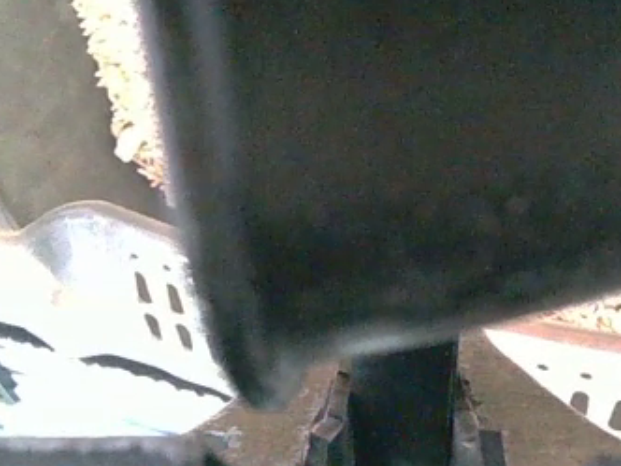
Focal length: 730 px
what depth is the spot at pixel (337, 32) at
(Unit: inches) I'd estimate 2.1 inches.
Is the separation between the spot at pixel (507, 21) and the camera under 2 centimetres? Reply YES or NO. NO
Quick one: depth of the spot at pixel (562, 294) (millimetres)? Its depth is about 66 millimetres.
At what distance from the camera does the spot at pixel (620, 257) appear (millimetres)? About 64 millimetres.
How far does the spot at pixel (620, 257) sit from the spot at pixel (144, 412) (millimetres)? About 443 millimetres apart.
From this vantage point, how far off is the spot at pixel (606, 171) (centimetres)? Roughly 5.8 centimetres.
